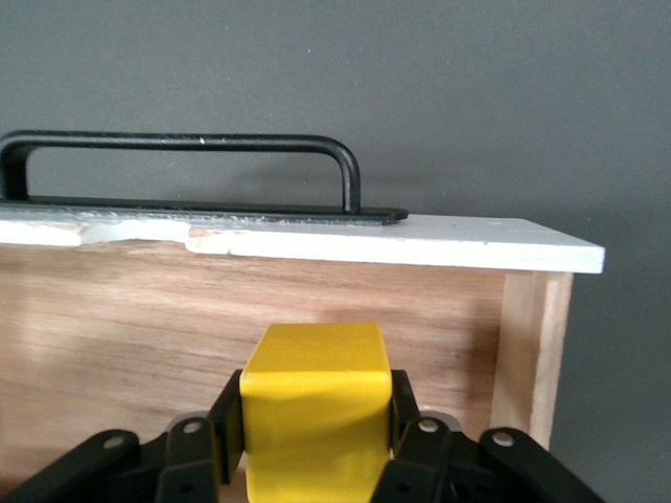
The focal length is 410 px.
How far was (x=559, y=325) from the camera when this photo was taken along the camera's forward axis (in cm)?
15.6

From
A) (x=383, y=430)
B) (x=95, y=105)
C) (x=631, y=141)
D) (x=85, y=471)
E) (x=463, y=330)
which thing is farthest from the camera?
(x=95, y=105)

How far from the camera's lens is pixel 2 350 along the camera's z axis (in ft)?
0.781

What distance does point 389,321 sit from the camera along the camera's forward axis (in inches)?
8.43

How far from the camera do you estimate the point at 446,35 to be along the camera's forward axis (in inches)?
11.19

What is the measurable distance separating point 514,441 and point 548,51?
0.278 m

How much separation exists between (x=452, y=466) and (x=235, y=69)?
297mm

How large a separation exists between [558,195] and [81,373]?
1.123ft

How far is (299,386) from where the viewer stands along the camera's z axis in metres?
0.125

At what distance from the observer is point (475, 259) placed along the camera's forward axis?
0.442 feet

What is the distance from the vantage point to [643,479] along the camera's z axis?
34.6 cm

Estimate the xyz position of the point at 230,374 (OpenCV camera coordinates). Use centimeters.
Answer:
(-6.1, 6.9, 22.9)

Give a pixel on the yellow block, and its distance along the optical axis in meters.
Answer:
(316, 402), 0.126 meters

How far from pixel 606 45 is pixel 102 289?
1.181 ft

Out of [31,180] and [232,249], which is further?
[31,180]

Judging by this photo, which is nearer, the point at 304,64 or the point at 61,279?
the point at 61,279

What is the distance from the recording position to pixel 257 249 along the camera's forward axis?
14.0 centimetres

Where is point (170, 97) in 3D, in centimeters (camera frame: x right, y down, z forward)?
(-13.0, -12.0, 31.1)
